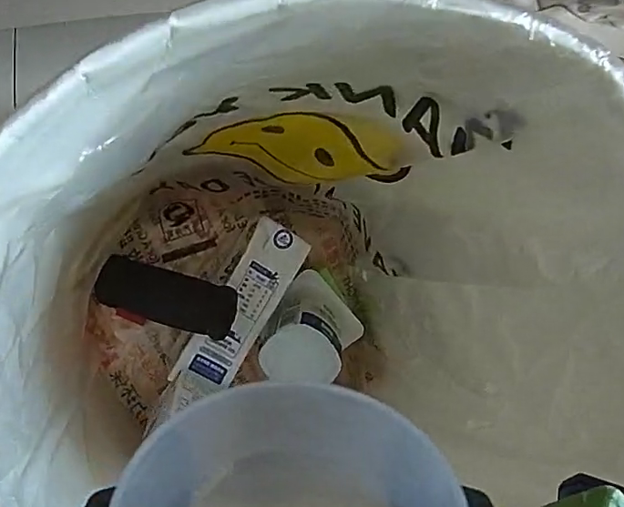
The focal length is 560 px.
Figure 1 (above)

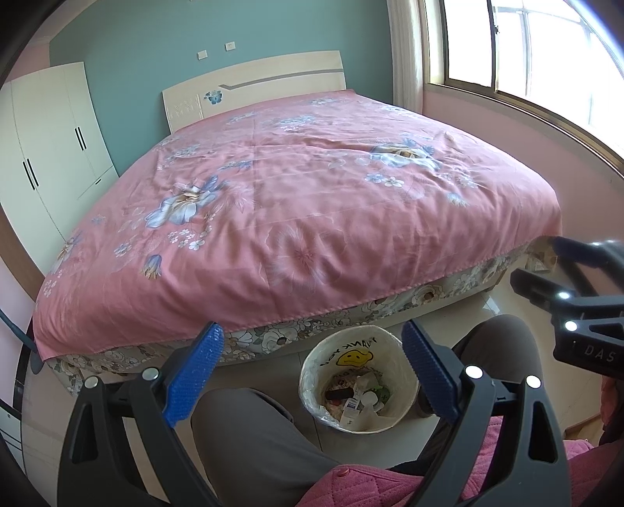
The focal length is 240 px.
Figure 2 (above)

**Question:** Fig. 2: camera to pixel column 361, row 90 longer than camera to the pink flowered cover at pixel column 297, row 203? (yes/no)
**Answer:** yes

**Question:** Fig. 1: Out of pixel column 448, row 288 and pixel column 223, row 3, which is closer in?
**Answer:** Pretty sure it's pixel column 223, row 3.

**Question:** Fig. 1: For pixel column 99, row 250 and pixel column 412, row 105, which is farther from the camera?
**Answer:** My answer is pixel column 99, row 250.

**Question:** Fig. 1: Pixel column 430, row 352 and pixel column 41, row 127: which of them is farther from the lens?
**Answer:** Pixel column 430, row 352, I'd say.

